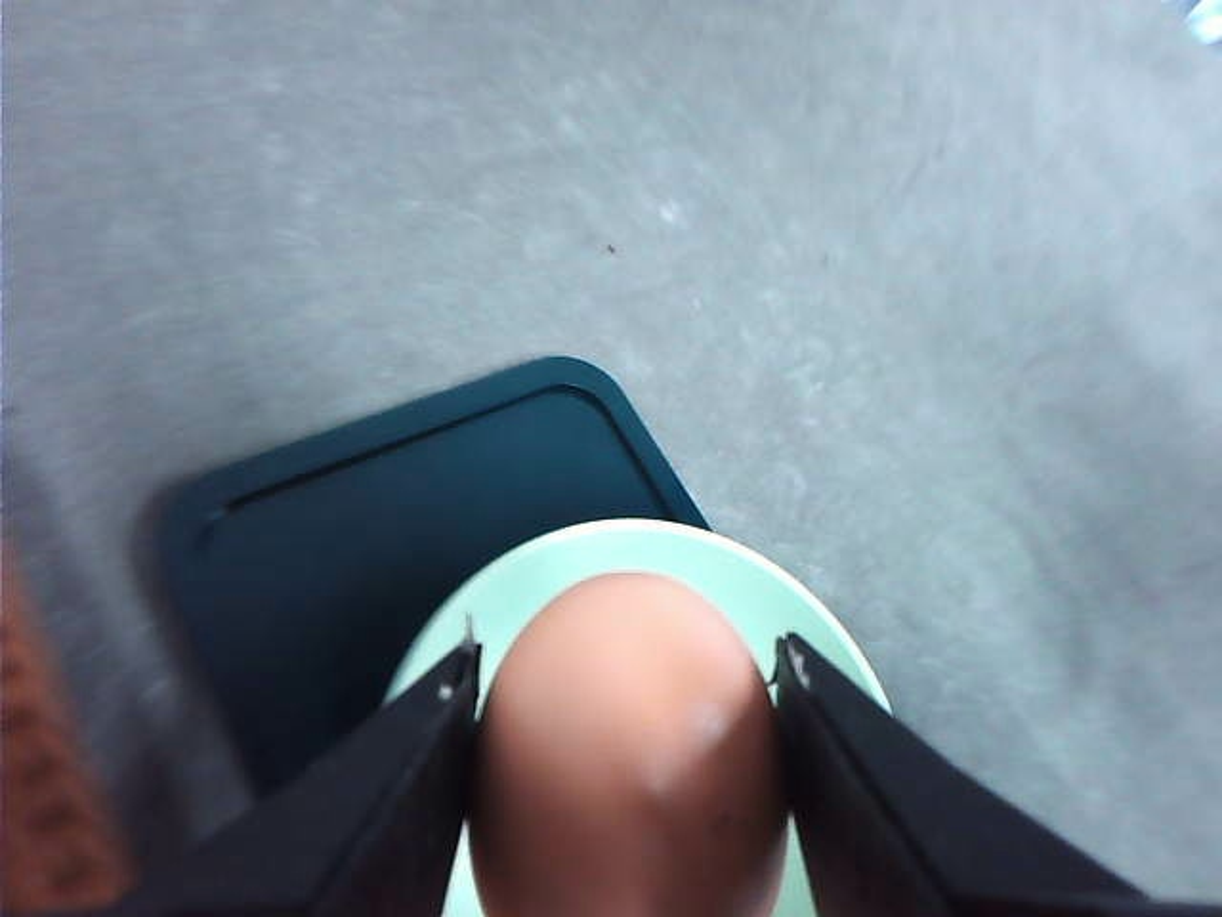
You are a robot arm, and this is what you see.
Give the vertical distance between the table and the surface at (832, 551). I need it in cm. Its height is 0.0 centimeters.
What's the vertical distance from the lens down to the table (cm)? It's 26.9 centimeters up.
